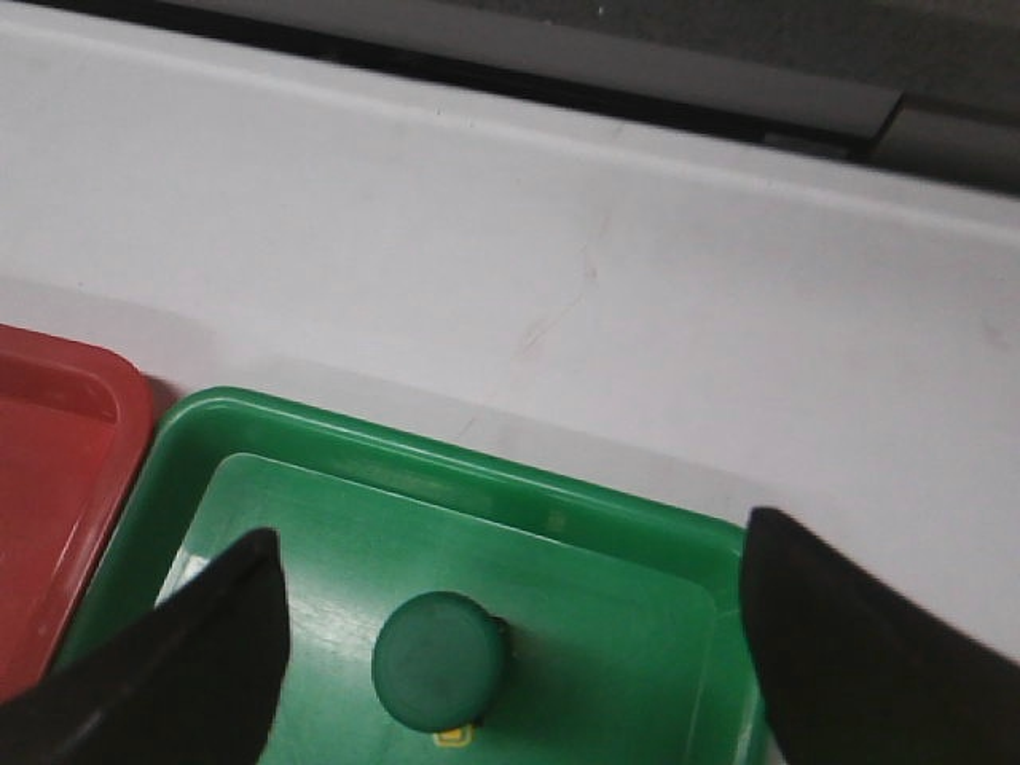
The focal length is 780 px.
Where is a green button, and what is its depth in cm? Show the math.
Pixel: (440, 649)
Endpoints: (380, 633), (495, 691)
Size in pixels = √((495 - 380)² + (691 - 633)²) = 129 px
True size ≈ 3.7 cm
Distance from the camera = focal length · true size / size in pixels = 780 · 3.7 / 129 = 22.4 cm
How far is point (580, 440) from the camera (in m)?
0.33
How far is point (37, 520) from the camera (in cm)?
32.0
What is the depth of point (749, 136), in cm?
38.6
